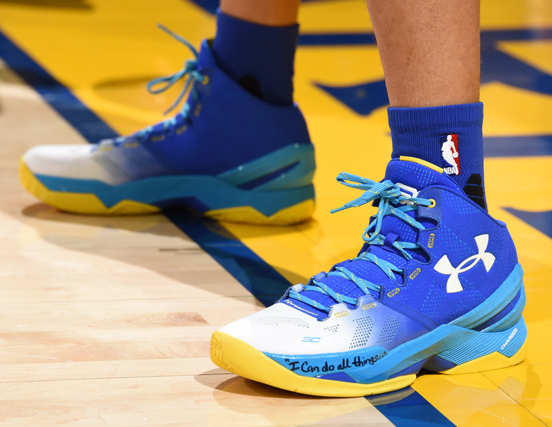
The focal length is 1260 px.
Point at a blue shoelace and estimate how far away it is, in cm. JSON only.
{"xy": [369, 236], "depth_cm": 119.8}
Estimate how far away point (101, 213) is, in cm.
160.4
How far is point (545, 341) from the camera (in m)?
1.213
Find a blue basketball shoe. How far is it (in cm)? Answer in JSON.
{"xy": [392, 298], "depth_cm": 111.9}
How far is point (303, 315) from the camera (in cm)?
110.8
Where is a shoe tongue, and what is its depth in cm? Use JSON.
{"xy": [391, 230], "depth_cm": 115.1}
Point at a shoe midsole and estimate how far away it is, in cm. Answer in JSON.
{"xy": [421, 347], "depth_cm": 111.9}
